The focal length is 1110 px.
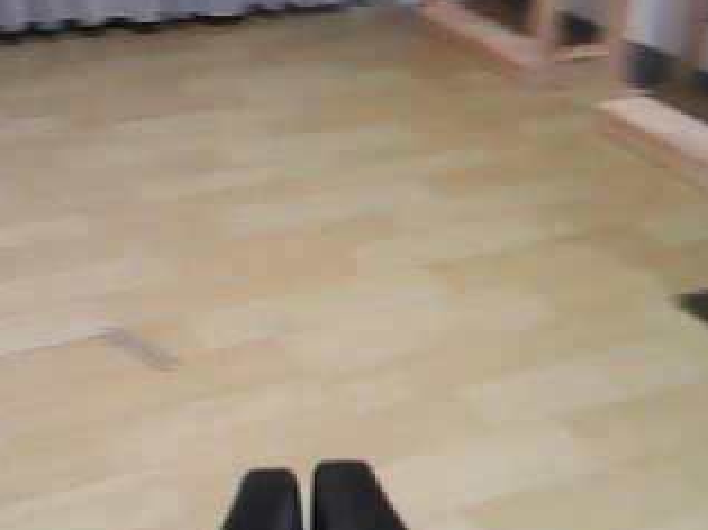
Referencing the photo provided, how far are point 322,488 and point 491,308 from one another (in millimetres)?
1602

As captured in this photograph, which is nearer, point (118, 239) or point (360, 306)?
point (360, 306)

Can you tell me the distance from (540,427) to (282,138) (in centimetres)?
136.9

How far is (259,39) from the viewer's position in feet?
10.897

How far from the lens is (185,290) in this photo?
1.998 m

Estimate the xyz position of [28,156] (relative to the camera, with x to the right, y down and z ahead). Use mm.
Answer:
(-743, -249, 2511)

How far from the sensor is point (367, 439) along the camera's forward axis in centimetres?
140.8

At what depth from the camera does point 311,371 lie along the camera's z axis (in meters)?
1.535

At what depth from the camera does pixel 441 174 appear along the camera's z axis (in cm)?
216.5

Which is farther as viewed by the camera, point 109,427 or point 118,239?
point 118,239

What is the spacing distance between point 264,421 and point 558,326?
49.1 centimetres

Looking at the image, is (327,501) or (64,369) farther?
(64,369)

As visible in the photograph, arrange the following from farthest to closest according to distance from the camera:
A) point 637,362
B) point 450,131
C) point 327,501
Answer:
1. point 450,131
2. point 637,362
3. point 327,501

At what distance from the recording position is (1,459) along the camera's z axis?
5.100 feet

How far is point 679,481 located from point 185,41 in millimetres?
2313

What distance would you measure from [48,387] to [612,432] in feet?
2.785

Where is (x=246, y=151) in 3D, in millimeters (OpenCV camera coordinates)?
(-249, -262, 2564)

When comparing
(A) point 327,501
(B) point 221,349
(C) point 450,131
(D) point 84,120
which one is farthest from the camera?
(D) point 84,120

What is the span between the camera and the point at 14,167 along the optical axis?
2444 mm

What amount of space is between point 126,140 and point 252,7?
3.646ft

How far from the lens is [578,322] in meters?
1.680

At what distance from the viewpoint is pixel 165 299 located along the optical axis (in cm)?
196.3

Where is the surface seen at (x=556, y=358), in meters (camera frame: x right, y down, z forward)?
(0.284, 0.132, 1.587)
